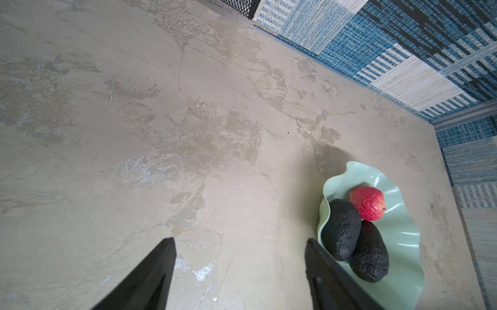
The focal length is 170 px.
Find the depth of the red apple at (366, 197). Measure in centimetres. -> I'd estimate 31 centimetres.
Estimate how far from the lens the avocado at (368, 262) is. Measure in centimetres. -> 27 centimetres, roughly.
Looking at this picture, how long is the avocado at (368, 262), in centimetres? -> It's 8 centimetres long.
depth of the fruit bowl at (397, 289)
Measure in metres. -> It's about 0.29 metres away.
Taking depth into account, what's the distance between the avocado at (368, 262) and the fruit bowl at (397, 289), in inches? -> 3 inches or so.
